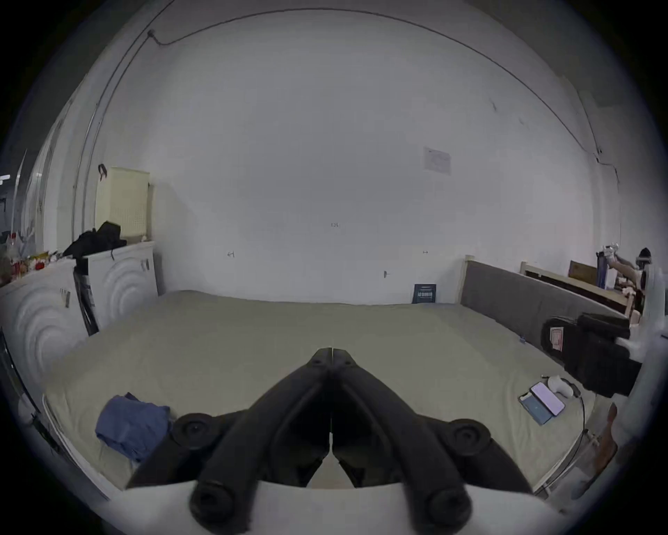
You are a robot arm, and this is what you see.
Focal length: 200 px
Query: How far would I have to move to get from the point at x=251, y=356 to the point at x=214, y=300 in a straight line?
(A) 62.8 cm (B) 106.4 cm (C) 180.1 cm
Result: A
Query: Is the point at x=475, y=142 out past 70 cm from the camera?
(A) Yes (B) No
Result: A
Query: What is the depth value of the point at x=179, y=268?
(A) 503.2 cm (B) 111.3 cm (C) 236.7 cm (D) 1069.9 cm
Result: B
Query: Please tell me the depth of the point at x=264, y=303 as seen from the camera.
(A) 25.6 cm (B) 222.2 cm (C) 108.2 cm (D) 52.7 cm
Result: C
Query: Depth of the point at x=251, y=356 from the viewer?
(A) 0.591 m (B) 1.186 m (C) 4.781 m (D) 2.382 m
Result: A
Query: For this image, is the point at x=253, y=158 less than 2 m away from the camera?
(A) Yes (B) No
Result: A
